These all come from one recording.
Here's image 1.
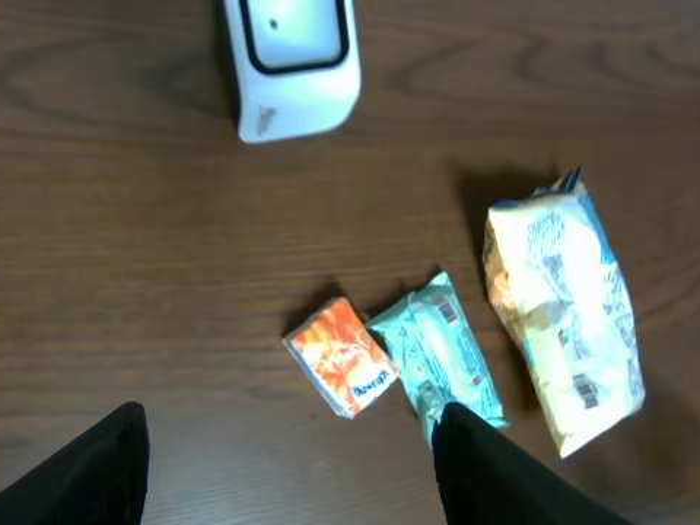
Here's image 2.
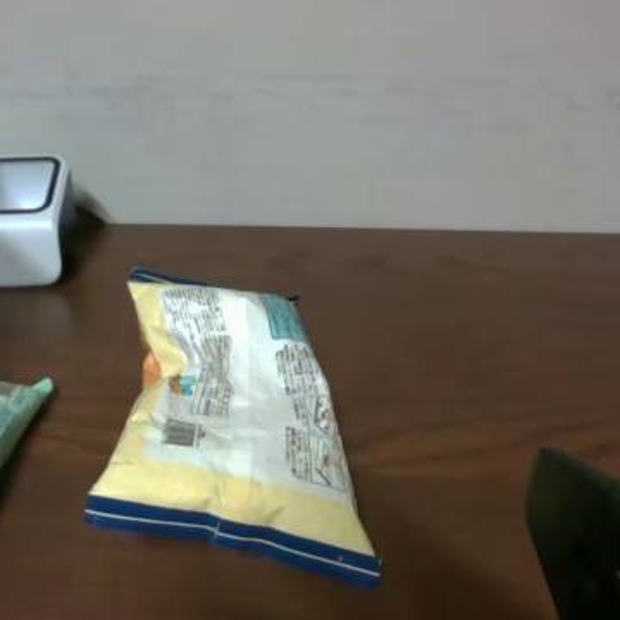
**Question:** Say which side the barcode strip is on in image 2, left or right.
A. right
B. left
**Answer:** B

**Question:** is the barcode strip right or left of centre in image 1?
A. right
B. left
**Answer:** A

